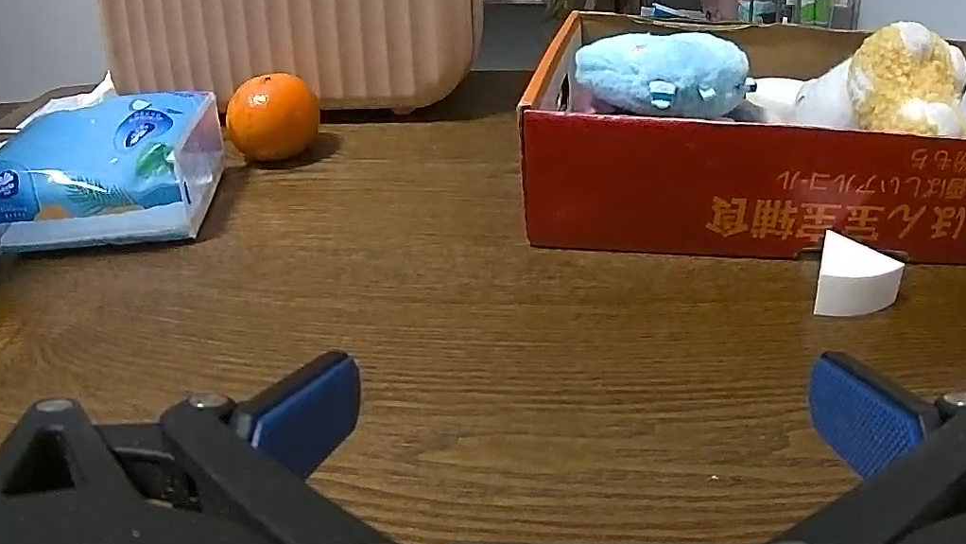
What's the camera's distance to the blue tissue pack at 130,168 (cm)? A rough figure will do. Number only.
31
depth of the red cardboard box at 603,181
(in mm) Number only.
323
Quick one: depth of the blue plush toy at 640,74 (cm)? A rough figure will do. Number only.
33
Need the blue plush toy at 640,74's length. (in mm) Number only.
86
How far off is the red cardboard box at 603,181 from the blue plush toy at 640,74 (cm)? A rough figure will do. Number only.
5
